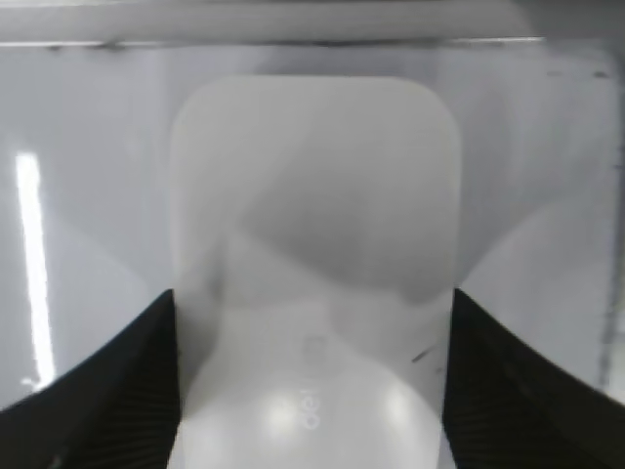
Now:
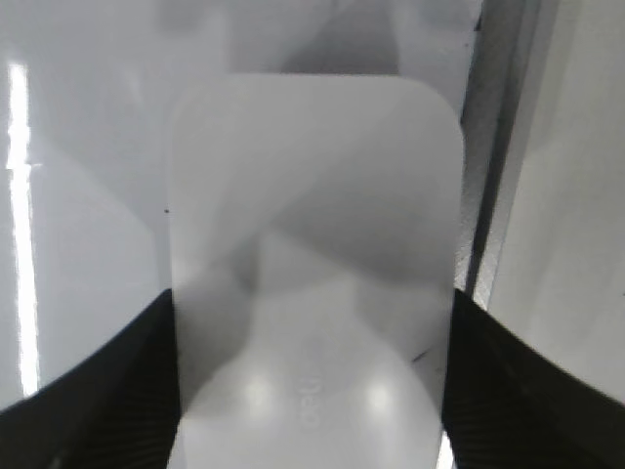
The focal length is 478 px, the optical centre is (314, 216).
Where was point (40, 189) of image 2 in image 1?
out of view
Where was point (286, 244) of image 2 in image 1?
out of view
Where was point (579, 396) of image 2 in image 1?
on the gripper
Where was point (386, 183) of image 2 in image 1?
out of view
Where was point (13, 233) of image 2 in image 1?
out of view
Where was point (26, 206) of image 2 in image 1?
out of view
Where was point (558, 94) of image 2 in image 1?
out of view
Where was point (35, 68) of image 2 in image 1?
out of view
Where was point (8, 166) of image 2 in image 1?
out of view
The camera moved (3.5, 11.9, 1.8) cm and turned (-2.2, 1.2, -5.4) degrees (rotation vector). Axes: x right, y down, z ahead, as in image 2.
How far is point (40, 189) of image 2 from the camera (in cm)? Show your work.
In image 1: out of view, so can't triangulate
Depth ≈ 14.3 cm
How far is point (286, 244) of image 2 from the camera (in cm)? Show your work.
In image 1: out of view, so can't triangulate
Depth ≈ 9.8 cm
